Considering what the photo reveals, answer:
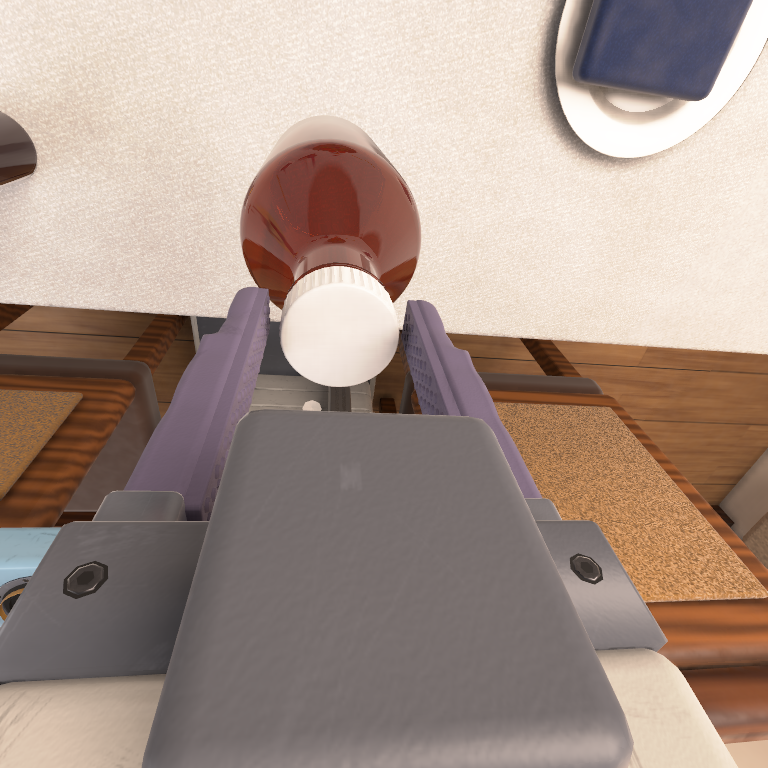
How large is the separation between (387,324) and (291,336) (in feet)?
0.11

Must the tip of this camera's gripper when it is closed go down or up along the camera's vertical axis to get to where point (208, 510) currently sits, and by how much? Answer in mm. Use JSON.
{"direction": "down", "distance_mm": 51}

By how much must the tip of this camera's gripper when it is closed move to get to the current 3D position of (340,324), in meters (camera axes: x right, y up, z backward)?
(0.003, -0.007, 0.020)

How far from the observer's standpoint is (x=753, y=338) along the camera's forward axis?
2.581ft

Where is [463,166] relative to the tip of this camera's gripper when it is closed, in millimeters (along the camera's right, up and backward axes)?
(124, 264, -405)

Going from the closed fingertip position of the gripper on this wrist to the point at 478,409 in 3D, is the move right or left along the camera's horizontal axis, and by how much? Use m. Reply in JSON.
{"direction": "right", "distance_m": 0.042}

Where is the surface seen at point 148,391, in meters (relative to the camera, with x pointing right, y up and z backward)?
(-0.579, -0.018, -1.047)

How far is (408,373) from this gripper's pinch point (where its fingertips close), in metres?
0.97

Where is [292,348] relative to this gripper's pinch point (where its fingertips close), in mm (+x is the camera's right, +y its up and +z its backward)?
(-14, -15, 17)

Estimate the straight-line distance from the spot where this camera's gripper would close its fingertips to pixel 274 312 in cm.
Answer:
52.8

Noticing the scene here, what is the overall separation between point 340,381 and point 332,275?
39 millimetres

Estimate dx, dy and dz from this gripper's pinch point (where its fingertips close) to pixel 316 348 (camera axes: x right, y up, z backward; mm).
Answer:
(-6, -15, 15)

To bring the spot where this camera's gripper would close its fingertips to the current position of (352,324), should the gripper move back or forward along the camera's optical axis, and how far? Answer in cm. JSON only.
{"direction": "back", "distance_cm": 1.9}

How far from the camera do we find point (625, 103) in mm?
542

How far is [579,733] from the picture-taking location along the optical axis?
27 millimetres

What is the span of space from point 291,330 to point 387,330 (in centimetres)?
3.3

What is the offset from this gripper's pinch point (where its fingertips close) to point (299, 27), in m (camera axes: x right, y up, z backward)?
(-0.076, 0.368, -0.307)

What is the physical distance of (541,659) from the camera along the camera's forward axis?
0.100 feet

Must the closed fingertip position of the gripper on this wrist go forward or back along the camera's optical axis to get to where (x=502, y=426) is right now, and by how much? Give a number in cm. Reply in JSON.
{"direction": "back", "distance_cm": 6.0}

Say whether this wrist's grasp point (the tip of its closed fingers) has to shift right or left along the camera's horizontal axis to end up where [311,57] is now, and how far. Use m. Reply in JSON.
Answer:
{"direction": "left", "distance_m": 0.065}
